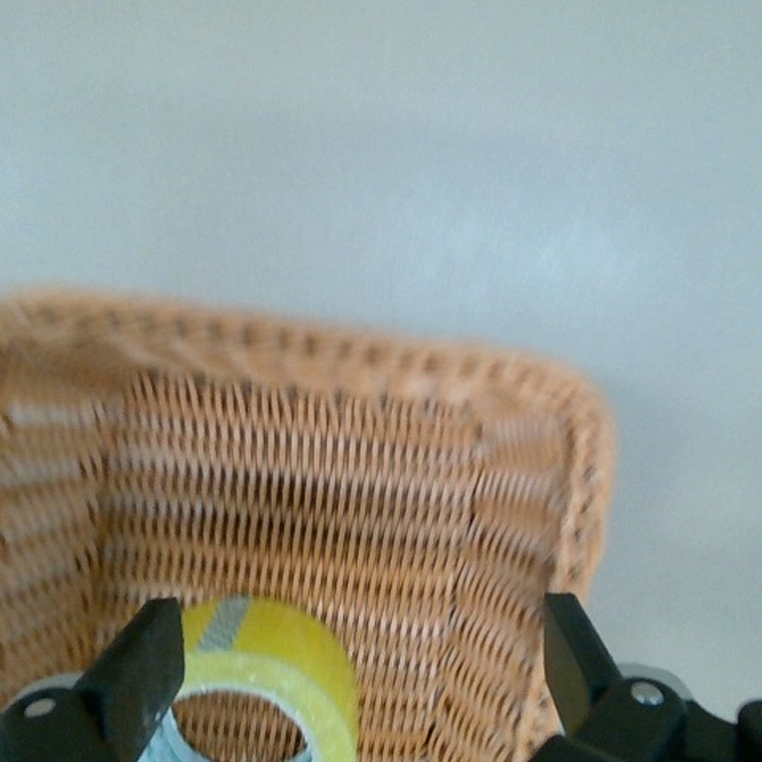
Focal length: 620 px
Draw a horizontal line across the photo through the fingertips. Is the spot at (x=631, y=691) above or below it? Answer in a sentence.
The spot at (x=631, y=691) appears below the fingertips in the photo.
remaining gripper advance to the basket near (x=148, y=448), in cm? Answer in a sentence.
Along the gripper's pointing direction, the basket near (x=148, y=448) lies ahead of the fingertips by 12.1cm.
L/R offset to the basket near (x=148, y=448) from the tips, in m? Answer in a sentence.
The lateral move that lines the hand up with the basket near (x=148, y=448) is 0.106m left.
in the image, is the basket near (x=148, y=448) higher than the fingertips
Yes.
